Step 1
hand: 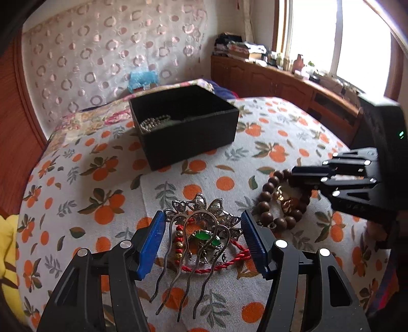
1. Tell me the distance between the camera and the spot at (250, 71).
1367 millimetres.
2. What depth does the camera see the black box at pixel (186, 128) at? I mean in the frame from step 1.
168 millimetres.
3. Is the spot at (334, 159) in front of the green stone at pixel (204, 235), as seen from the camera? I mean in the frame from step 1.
No.
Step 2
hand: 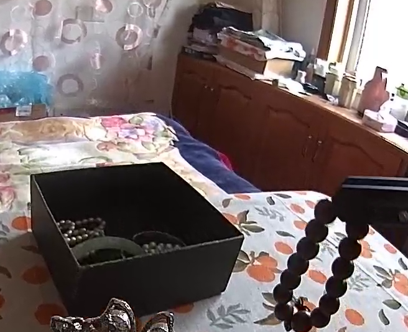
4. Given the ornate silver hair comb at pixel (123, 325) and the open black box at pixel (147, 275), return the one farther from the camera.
The open black box.
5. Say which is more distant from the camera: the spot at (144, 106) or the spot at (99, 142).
The spot at (144, 106).
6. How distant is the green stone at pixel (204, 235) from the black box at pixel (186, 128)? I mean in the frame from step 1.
113 millimetres.
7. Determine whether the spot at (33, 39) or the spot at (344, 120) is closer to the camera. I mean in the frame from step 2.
The spot at (344, 120).
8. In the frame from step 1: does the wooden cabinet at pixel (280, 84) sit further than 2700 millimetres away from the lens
No.
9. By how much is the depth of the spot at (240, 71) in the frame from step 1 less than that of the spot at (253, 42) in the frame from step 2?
349 millimetres.
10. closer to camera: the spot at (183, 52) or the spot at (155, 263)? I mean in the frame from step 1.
The spot at (155, 263).
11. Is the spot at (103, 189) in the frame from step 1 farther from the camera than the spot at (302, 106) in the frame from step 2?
No.
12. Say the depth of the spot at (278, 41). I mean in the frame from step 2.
1863 millimetres.
